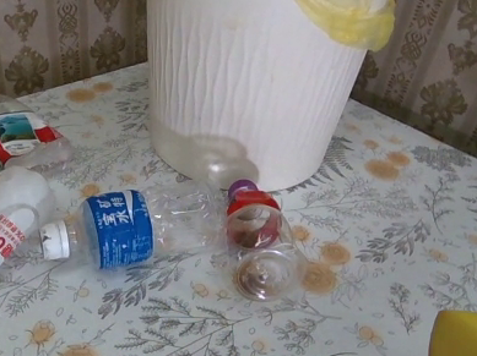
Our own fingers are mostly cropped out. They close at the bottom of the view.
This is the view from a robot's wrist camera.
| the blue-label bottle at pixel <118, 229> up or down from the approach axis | down |
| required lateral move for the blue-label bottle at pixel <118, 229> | left |
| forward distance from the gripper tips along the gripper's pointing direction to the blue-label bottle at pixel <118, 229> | 10.1 in |
